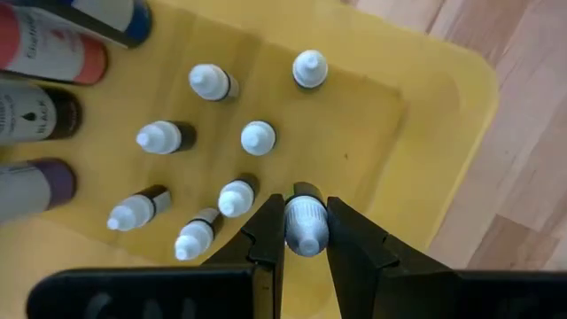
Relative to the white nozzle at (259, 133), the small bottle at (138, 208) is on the left in the image.
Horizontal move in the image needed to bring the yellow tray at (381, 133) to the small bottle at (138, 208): left.
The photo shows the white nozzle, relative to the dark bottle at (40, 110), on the right.
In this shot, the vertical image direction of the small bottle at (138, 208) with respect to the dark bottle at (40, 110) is down.
